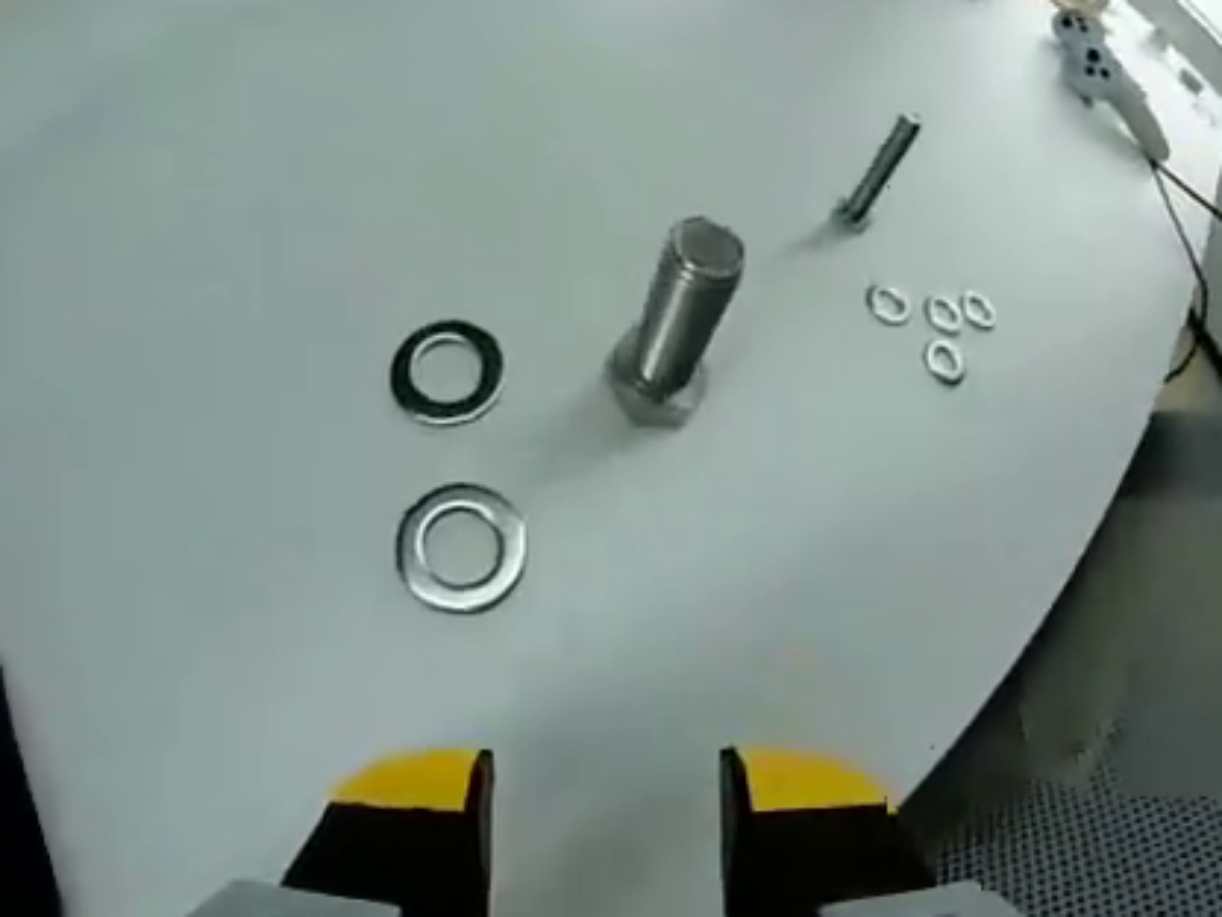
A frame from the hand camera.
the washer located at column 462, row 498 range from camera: 7 in
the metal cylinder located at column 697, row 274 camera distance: 5 in
